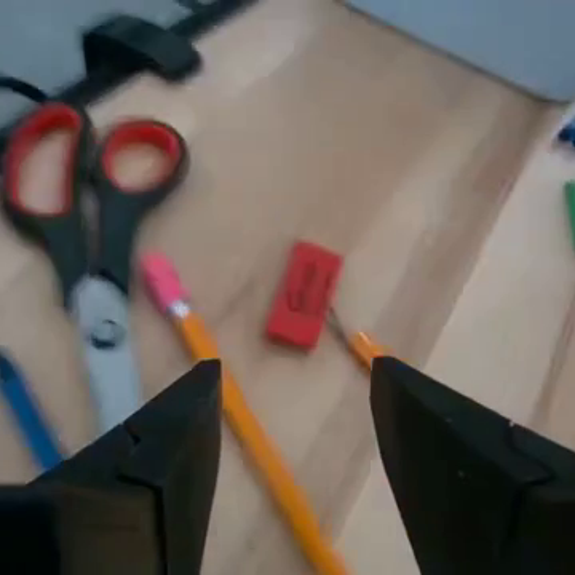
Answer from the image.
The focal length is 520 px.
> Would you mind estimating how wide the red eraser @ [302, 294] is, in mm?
around 20 millimetres
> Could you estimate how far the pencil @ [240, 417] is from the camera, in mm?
around 166 millimetres
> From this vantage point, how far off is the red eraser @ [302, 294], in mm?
around 194 millimetres
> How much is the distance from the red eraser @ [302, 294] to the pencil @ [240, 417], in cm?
around 5.4 centimetres
